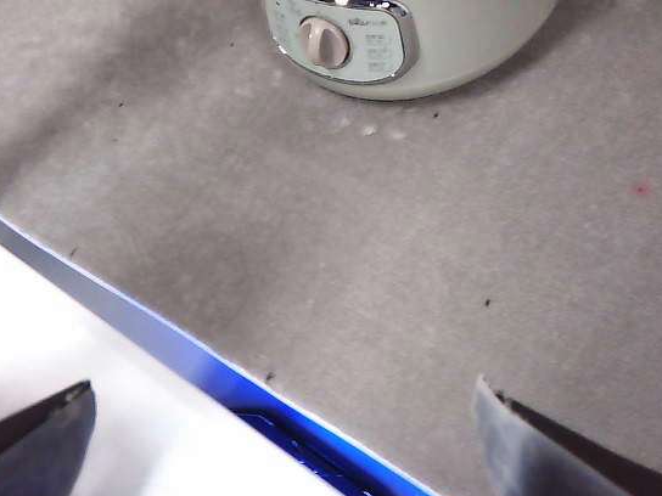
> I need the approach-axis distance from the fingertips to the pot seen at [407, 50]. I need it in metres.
~0.293 metres
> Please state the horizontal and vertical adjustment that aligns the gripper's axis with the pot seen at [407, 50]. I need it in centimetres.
right 7.7 centimetres; up 8.9 centimetres
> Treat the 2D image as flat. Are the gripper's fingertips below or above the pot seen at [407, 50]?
below
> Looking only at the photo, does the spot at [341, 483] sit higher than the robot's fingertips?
no
